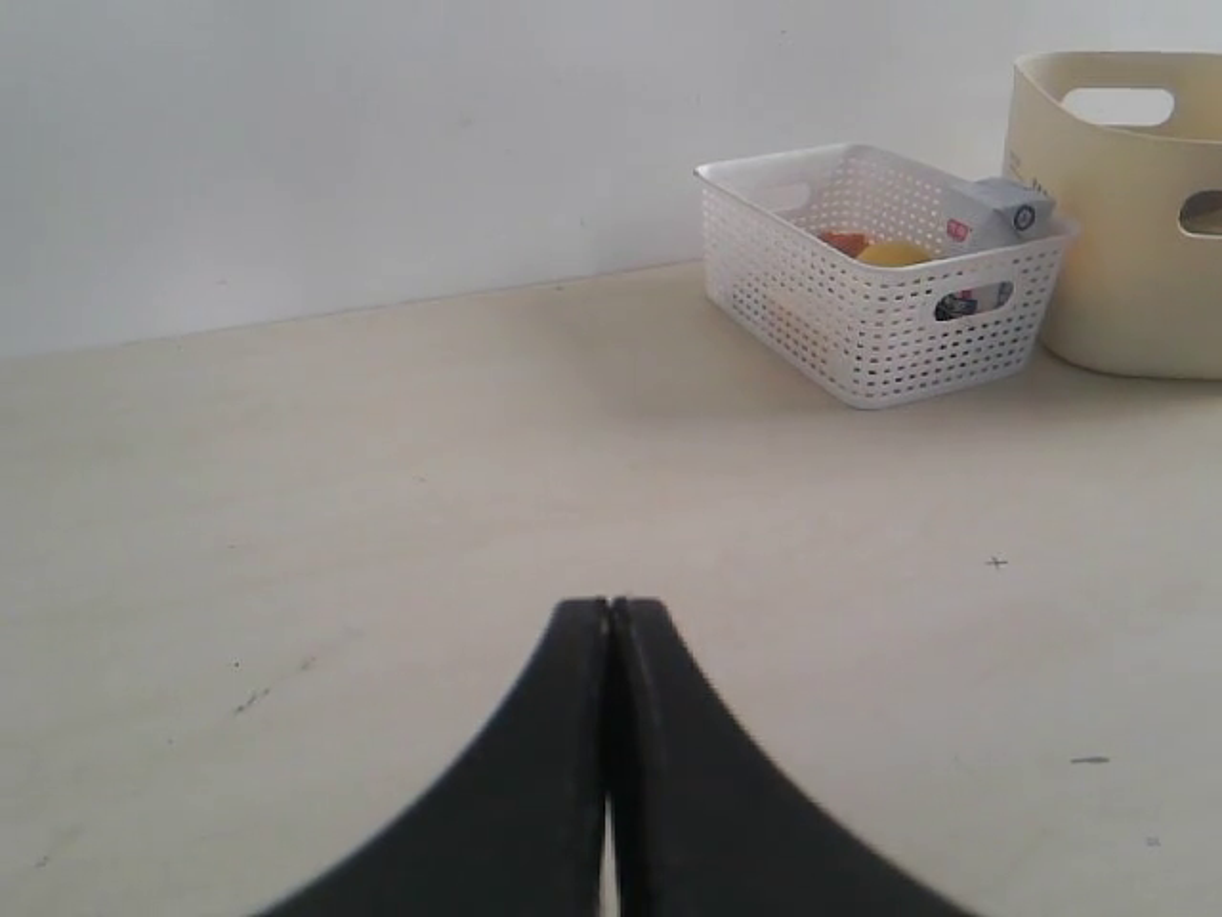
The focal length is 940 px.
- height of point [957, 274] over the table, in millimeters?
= 80
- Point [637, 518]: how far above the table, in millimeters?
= 0
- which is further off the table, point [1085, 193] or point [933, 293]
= point [1085, 193]
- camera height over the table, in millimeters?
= 279
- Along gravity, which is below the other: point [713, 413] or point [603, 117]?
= point [713, 413]
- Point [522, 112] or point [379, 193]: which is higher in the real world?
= point [522, 112]
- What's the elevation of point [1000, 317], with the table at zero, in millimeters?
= 44
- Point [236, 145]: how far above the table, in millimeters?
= 123
